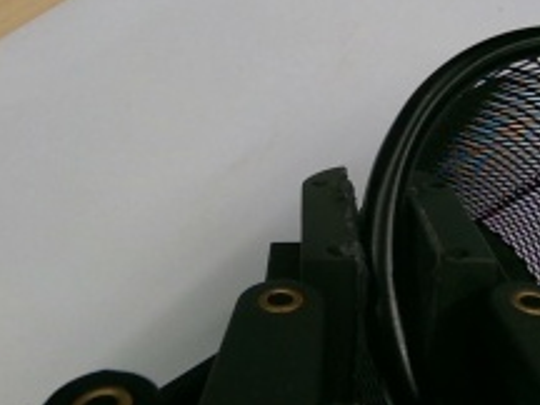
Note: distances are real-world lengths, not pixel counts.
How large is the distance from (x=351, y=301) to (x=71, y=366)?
18.8 centimetres

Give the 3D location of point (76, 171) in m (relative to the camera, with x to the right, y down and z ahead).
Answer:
(-0.093, -0.016, 0.273)

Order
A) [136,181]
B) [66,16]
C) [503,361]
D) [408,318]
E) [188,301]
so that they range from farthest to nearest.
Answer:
[66,16], [136,181], [188,301], [408,318], [503,361]

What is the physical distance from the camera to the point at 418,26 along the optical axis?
0.964 feet

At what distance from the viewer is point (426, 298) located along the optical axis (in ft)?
0.26

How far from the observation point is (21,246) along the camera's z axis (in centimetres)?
25.9

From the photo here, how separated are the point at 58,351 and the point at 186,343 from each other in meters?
0.05

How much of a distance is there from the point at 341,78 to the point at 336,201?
199 mm

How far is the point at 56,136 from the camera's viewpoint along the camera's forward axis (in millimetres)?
283

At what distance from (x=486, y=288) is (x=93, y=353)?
19.9 cm

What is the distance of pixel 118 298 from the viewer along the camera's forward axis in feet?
0.81

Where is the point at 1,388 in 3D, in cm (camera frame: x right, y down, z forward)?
(-10.8, 7.5, 23.4)

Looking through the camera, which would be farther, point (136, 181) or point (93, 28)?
point (93, 28)

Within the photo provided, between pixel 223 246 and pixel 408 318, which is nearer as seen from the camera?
pixel 408 318

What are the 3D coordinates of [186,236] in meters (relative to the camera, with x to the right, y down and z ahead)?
(-0.038, 0.015, 0.255)

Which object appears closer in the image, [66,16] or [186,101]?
[186,101]

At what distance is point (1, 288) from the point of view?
9.92 inches

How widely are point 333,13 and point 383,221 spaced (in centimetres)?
24.0

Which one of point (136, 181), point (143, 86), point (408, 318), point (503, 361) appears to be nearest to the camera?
point (503, 361)

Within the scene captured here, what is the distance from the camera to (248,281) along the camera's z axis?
24.3 centimetres

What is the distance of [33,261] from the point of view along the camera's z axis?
0.839ft

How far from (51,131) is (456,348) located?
0.835ft

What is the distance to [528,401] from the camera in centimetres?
5.8
